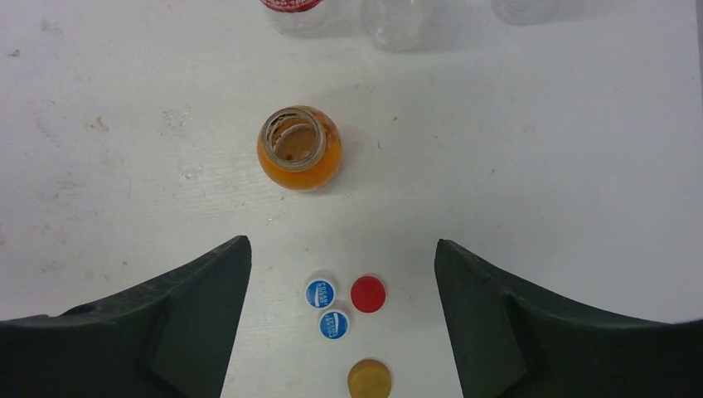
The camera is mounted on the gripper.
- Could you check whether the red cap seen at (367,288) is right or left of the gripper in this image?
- Right
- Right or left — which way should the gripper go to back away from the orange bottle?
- Right
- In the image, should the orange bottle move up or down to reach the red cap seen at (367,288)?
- Down
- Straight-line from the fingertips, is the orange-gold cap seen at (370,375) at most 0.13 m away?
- No
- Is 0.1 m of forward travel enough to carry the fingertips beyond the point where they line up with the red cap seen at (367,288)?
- Yes
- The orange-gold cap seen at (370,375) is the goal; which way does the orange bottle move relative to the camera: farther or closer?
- Farther
